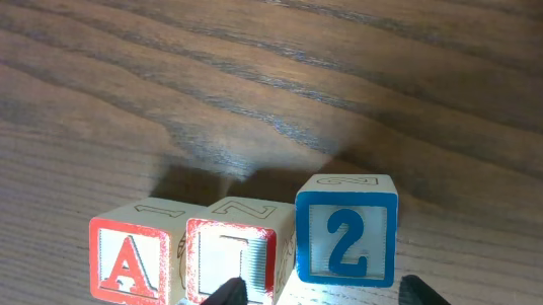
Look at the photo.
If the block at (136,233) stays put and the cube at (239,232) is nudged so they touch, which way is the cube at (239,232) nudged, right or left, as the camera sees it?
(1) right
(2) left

2

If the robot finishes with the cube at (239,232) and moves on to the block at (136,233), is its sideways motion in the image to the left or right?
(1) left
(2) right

1

